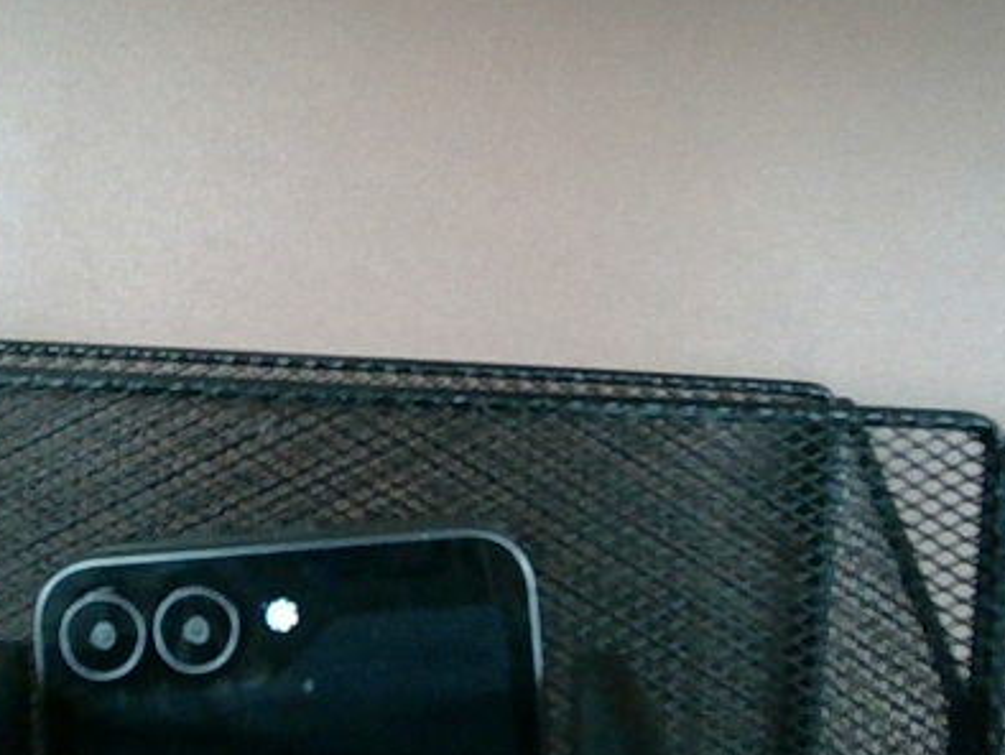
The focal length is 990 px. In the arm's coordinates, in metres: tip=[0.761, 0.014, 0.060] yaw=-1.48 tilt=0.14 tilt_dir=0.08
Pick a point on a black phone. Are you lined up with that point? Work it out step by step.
Black phone: at (289, 725)
Spot straight below the gripper: (311, 679)
Error right in the picture ≈ -0.002 m
Error up in the picture ≈ 0.001 m
Picture right, in the arm's axes = (cos(yaw), sin(yaw)) = (cos(-1.48), sin(-1.48)) = (0.091, -0.996)
Picture up, in the arm's axes = (-sin(yaw), cos(yaw)) = (0.996, 0.091)
Move = error right * picture right + error up * picture up = -0.002 * (0.091, -0.996) + 0.001 * (0.996, 0.091) = (0.001, 0.002) m
New position = tip + move = (0.761, 0.014) + (0.001, 0.002) = (0.762, 0.016) m
Distance to move = sqrt(0.001^2 + 0.002^2) = 0.002 m
Lined up (within 0.02 m)? 0.002 < 0.02, so yes
